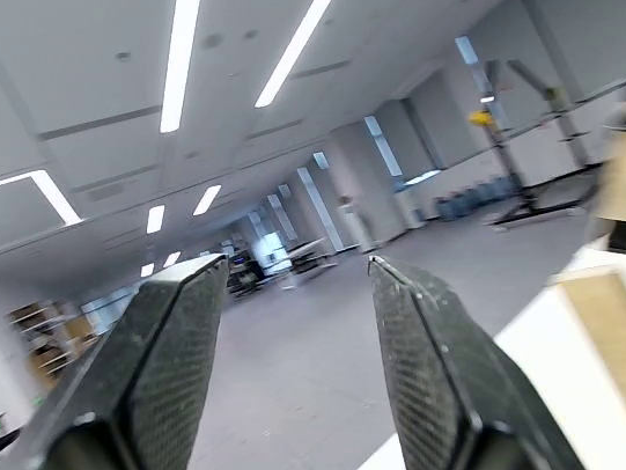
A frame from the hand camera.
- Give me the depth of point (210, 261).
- Approx. 86 millimetres
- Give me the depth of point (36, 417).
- Approx. 54 millimetres
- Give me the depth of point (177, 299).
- Approx. 68 millimetres
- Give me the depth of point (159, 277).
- Approx. 75 millimetres
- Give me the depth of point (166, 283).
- Approx. 72 millimetres
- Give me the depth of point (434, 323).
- Approx. 64 millimetres
